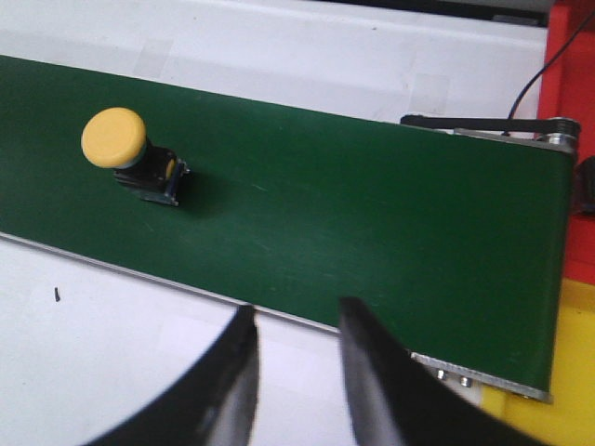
Operator: How much distance separates the camera from the spot at pixel (313, 36)? No need to be exact. Write numbers in words.
Robot: Forty-five centimetres
Operator: For my depth test, please say which of the spot at pixel (481, 414) and the spot at pixel (294, 247) is the farther object.
Robot: The spot at pixel (294, 247)
Operator: How far into the scene is the spot at pixel (148, 408), counting from the camera? No need to be exact. Write numbers in words.
Robot: Seven centimetres
Operator: Tell me the distance from the viewpoint to the spot at pixel (281, 107). No need to be exact. Write numbers in words.
Robot: Thirty-four centimetres
Operator: What is the depth value of the spot at pixel (407, 303)? No need to be exact. Write numbers in words.
Robot: Twenty-eight centimetres
Operator: How far away from the viewer does the spot at pixel (183, 80) sit? No need to be exact. Write numbers in words.
Robot: Forty-five centimetres
Operator: Straight-line distance, the spot at pixel (407, 303) to the spot at pixel (294, 247)? No need to be exact. Write numbers in words.
Robot: Eight centimetres
